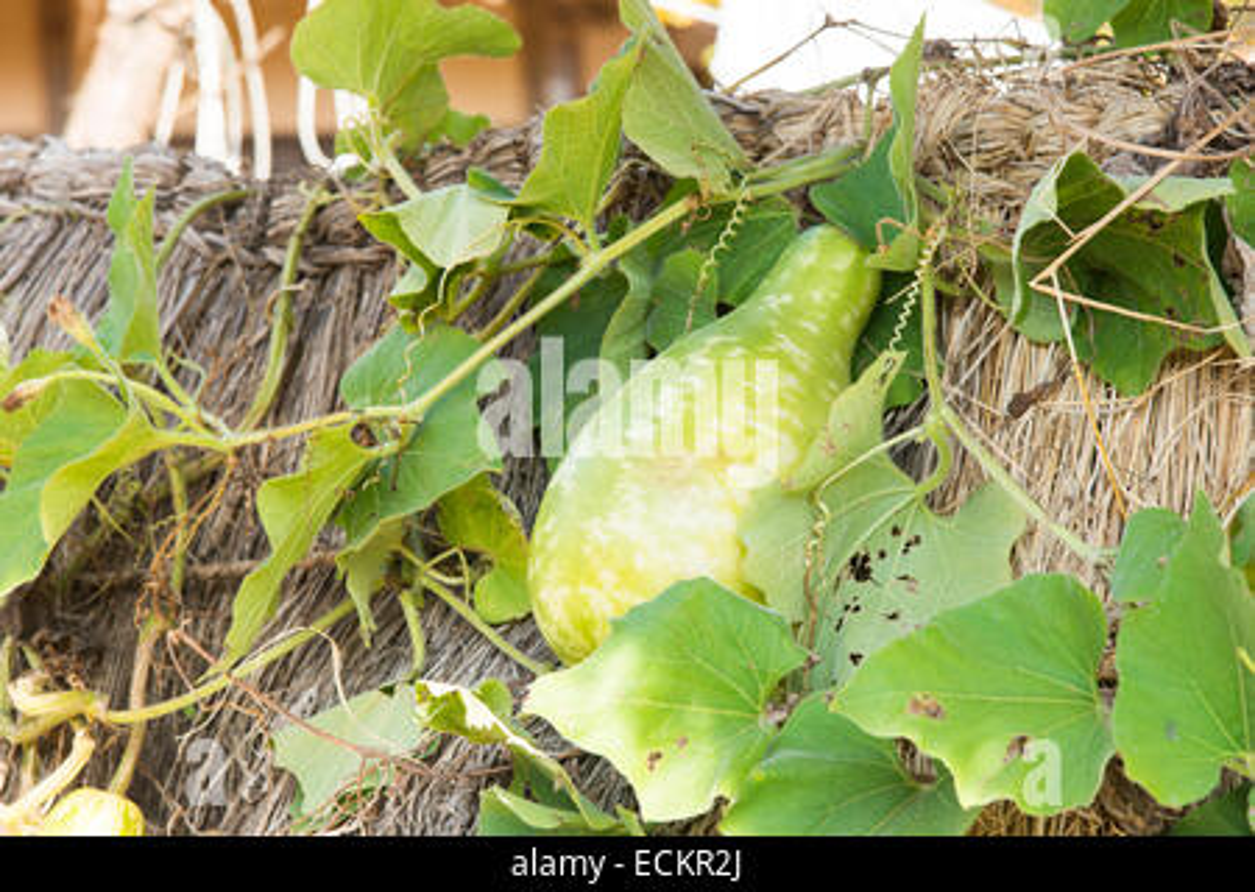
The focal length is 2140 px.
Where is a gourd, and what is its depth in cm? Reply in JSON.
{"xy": [695, 444], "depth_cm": 118.9}
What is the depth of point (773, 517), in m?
1.159
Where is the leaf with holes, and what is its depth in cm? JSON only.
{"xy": [868, 539], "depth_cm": 115.6}
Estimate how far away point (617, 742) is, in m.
1.071
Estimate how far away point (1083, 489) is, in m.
1.139
